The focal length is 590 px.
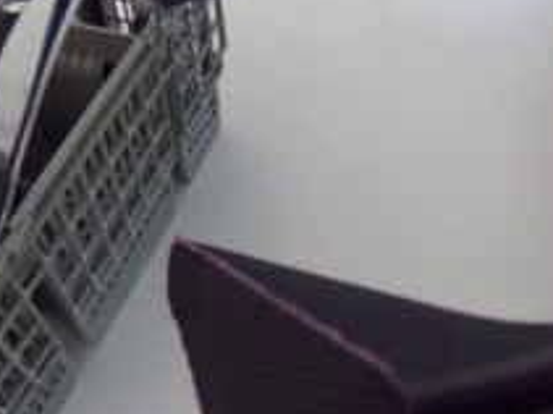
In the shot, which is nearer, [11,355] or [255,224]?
[11,355]

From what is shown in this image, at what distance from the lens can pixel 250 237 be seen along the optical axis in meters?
0.299

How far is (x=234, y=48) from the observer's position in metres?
0.371

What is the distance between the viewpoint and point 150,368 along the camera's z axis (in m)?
0.261

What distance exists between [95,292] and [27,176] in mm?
81

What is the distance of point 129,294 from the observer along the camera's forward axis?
0.281 metres

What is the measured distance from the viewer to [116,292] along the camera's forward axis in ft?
0.862

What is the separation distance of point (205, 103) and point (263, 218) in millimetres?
65

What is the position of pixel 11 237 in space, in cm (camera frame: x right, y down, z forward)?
(-7.7, 1.0, 16.4)

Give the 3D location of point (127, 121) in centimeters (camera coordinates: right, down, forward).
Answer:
(-5.5, -3.1, 21.2)

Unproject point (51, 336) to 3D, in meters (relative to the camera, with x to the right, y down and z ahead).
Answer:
(-0.082, 0.051, 0.210)

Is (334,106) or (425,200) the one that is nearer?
(425,200)

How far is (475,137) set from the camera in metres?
0.335

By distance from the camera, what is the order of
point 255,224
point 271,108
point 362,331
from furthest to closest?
point 271,108, point 255,224, point 362,331

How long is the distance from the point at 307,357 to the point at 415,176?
10.40 inches

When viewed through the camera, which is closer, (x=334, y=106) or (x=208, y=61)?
(x=208, y=61)

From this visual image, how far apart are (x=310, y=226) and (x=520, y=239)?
0.115 m

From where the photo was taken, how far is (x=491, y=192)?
315 mm

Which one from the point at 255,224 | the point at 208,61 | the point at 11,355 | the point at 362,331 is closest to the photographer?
the point at 362,331

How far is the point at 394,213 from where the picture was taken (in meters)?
0.308

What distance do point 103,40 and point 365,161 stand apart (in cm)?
16.1

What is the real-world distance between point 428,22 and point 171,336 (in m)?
0.264

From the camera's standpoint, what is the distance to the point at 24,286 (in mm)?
178
